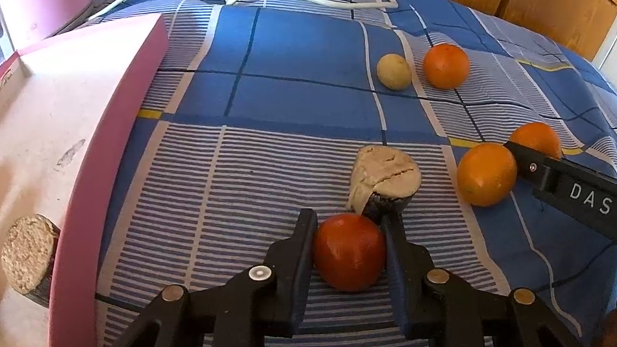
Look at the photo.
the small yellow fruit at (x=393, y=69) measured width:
26 millimeters
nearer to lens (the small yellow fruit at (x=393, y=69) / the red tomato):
The red tomato
